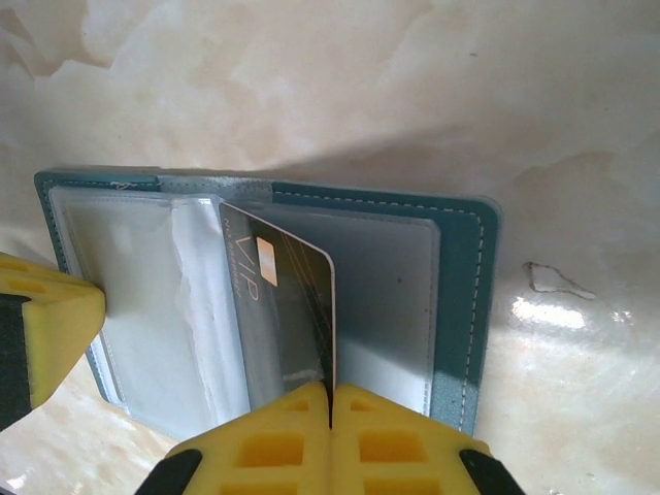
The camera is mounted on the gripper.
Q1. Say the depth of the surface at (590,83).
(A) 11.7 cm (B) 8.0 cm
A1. (B)

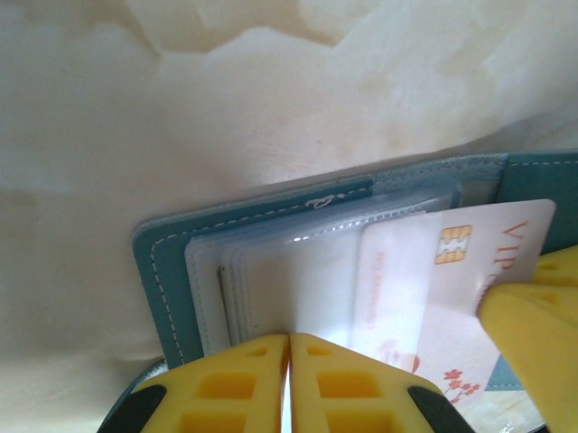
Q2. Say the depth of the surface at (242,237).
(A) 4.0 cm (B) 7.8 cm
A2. (B)

